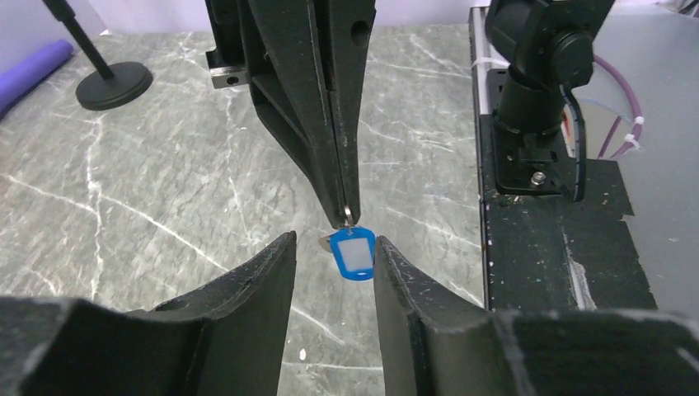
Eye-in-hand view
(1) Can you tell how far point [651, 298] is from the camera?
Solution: 10.3 in
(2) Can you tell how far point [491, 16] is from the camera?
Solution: 12.3 in
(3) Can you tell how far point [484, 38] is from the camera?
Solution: 20.2 in
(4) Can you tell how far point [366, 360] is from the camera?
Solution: 10.3 in
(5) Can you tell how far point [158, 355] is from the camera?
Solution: 1.9 in
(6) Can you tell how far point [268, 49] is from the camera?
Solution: 4.9 in
